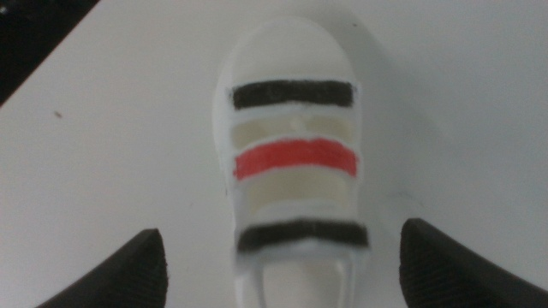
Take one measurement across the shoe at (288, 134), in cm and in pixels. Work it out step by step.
Actual span ≈ 8.7 cm
Endpoints: (282, 18), (295, 259)
Apparent span = √((295 - 282)² + (259 - 18)²) = 241 px
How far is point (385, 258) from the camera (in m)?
0.158
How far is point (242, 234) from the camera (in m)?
0.129
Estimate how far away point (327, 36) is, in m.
0.146
